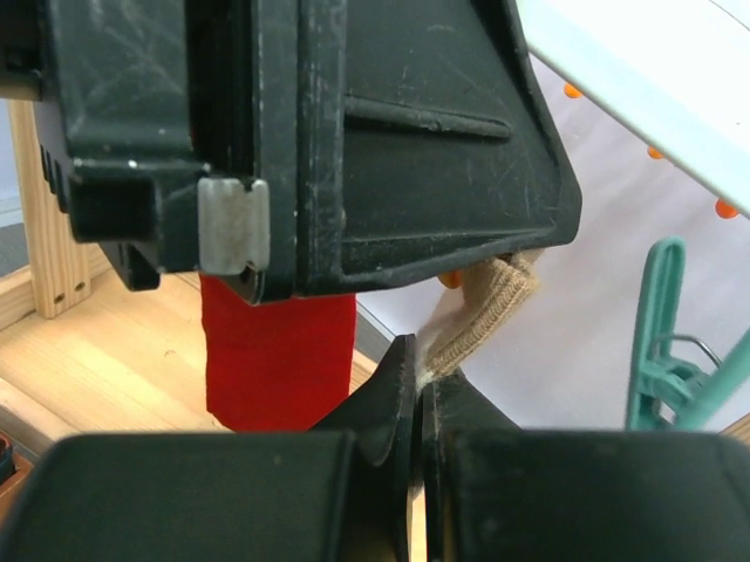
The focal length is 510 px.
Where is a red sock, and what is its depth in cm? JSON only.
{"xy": [279, 344], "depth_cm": 22.1}
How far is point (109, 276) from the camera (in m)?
0.54
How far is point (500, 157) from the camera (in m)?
0.10
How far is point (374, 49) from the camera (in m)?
0.07
